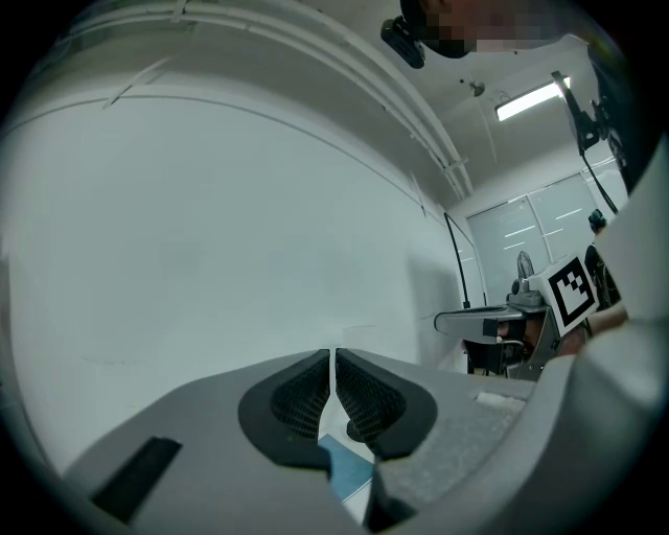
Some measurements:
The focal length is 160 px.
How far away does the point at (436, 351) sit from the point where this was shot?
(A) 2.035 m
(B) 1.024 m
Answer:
(B) 1.024 m
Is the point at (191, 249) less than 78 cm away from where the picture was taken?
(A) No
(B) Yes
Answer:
(B) Yes
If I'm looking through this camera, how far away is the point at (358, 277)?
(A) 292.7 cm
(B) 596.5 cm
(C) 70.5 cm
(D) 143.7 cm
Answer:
(C) 70.5 cm
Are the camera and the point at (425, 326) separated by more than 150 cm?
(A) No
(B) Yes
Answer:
(A) No
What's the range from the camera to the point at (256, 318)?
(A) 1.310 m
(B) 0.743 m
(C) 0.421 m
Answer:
(C) 0.421 m
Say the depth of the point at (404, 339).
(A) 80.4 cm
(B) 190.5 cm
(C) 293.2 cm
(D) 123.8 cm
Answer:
(A) 80.4 cm
